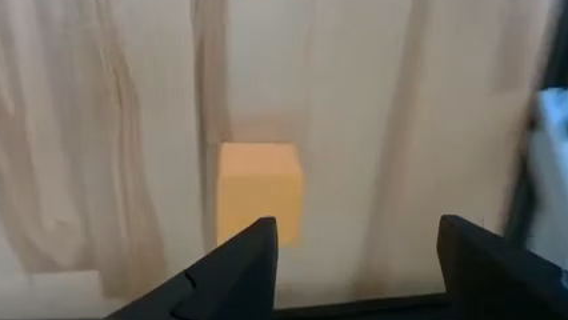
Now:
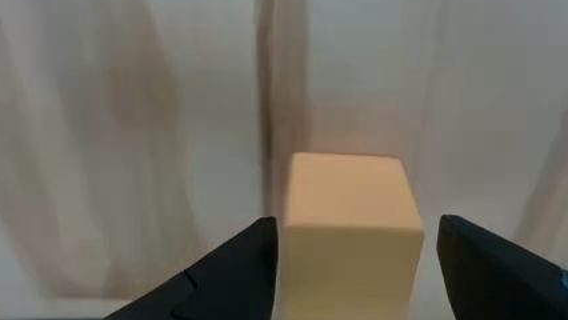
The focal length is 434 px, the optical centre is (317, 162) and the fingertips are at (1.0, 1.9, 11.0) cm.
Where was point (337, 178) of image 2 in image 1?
[252, 155]
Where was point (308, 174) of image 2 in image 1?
[232, 153]
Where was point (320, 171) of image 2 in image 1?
[241, 155]
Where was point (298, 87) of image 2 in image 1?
[224, 97]
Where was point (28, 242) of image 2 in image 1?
[18, 223]
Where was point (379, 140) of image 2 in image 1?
[279, 133]
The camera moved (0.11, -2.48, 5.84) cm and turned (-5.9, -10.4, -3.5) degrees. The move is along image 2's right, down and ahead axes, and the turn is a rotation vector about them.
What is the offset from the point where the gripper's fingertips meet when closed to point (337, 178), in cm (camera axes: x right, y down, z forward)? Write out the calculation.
In image 1: (252, 155)
Lens distortion: small
Without the rotation = (252, 155) rotated by (5.9, 10.4, 3.5) degrees = (333, 109)
Shift in y = 109 - 178 = -69 px
Pixels from centre = 109 - 162 = -53 px
Depth = (focal length × move down - pixels from centre × move ahead) / shift = (434 × (-2.48) - (-53) × 5.84) / (-69) = (-1076.32 - (-309.52)) / (-69) = -766.8 / (-69) = 11.1 cm
Right of the camera = (x - centre x) × depth / focal length = (337 - 317) × 11.1 / 434 = 0.5 cm
Down from the camera = (y - centre y) × depth / focal length = (178 - 162) × 11.1 / 434 = 0.4 cm
From the fingertips = (right, down, depth) - fingertips = (0.5, 0.4, 11.1) - (1.0, 1.9, 11.0) = (-0.5, -1.5, 0.1) cm
If I closed now, would that point be between the fingertips? maybe
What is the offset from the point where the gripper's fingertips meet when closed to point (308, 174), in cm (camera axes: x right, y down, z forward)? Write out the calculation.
In image 1: (232, 153)
Lens distortion: small
Without the rotation = (232, 153) rotated by (5.9, 10.4, 3.5) degrees = (314, 106)
Shift in y = 106 - 174 = -68 px
Pixels from centre = 106 - 162 = -56 px
Depth = (focal length × move down - pixels from centre × move ahead) / shift = (434 × (-2.48) - (-56) × 5.84) / (-68) = (-1076.32 - (-327.04)) / (-68) = -749.28 / (-68) = 11.0 cm
Right of the camera = (x - centre x) × depth / focal length = (308 - 317) × 11.0 / 434 = -0.2 cm
Down from the camera = (y - centre y) × depth / focal length = (174 - 162) × 11.0 / 434 = 0.3 cm
From the fingertips = (right, down, depth) - fingertips = (-0.2, 0.3, 11.0) - (1.0, 1.9, 11.0) = (-1.2, -1.6, 0.0) cm
If I closed now, would that point be between the fingertips? maybe
